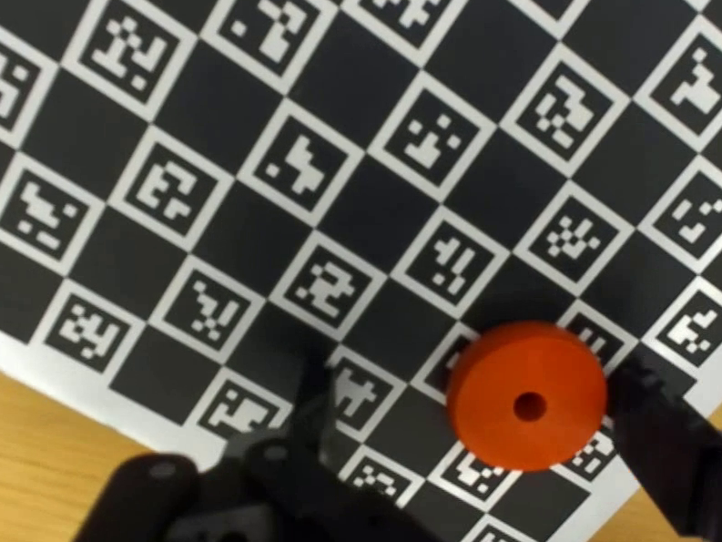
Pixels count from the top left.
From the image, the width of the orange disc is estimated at 0.036 m.
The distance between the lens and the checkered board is 0.143 m.
